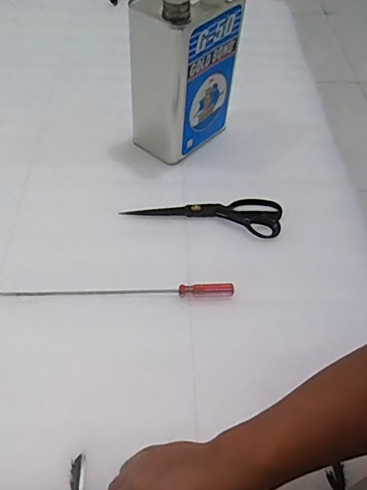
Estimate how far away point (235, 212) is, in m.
0.677
